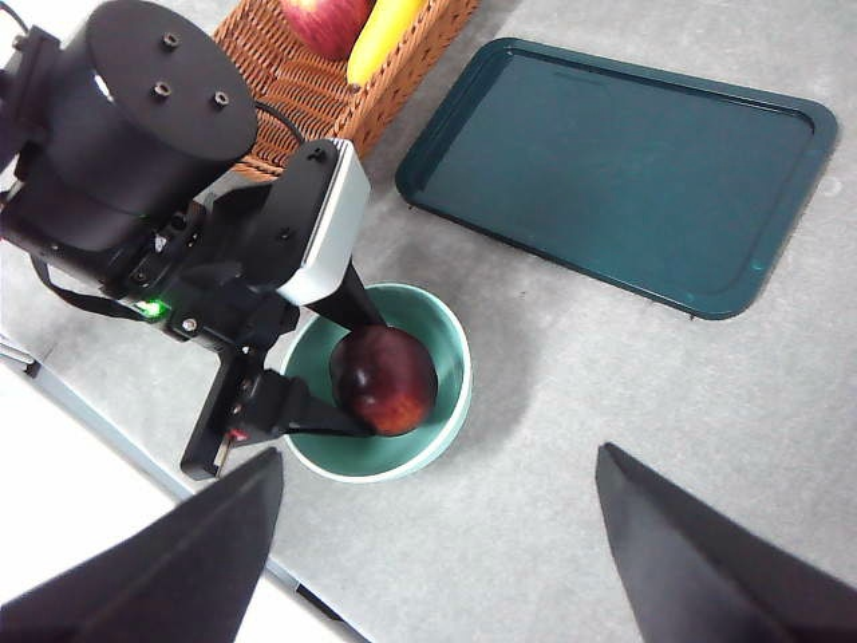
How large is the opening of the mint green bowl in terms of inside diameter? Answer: 10.6cm.
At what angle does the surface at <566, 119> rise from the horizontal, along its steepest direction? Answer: 0 deg.
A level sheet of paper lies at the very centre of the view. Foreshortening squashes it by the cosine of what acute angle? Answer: 30 deg.
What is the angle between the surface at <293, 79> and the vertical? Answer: 87 deg.
